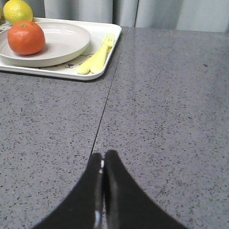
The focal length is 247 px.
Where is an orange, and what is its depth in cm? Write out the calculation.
Location: (26, 37)
Opposite edges: (8, 40), (44, 35)
Span in pixels = √((44 - 8)² + (40 - 35)²) = 36 px
Actual span ≈ 6.8 cm
Distance = focal length · actual span / span in pixels = 247 · 6.8 / 36 = 46.7 cm
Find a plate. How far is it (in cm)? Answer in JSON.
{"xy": [66, 41], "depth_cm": 57.3}
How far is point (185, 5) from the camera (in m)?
0.634
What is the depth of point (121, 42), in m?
0.579
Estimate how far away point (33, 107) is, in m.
0.374
